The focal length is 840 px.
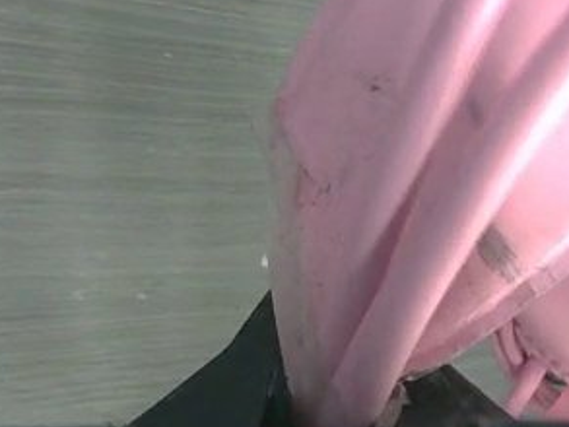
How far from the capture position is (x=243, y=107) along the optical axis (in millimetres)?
491

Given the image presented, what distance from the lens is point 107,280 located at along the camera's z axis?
444 mm

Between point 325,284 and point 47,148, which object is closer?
point 325,284

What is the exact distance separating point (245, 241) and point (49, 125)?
5.08 inches

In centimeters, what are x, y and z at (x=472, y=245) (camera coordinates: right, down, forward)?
(2.0, 0.3, 8.6)

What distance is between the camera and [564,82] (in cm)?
8.2

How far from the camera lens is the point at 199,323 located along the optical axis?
1.553 ft

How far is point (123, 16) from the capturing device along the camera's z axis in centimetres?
45.0

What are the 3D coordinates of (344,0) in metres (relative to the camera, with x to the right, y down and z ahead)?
(0.007, -0.025, 0.100)

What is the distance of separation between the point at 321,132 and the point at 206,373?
3.2cm

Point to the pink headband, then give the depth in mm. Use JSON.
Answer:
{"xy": [375, 255], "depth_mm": 92}

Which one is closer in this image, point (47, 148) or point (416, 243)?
point (416, 243)

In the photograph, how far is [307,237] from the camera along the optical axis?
0.324ft

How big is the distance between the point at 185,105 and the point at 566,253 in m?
0.401

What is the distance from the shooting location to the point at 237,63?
0.489 meters

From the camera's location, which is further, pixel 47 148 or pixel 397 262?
pixel 47 148

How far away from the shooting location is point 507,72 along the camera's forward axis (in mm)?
87
